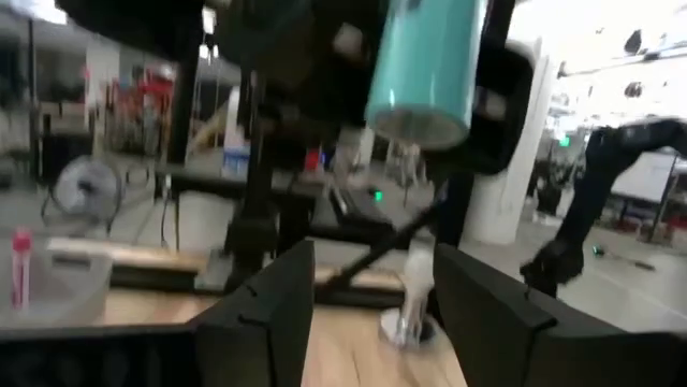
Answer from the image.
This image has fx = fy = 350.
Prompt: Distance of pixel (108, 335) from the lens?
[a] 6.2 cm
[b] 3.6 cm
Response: b

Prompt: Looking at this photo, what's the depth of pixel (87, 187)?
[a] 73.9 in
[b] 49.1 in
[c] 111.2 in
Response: c

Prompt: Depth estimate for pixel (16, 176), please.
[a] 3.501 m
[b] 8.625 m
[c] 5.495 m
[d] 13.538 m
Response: a

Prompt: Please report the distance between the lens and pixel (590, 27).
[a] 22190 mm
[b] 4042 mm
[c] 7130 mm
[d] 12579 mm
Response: b

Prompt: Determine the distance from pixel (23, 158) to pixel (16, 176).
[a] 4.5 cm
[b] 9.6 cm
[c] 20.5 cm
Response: c

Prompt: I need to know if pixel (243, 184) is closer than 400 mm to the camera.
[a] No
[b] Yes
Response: a

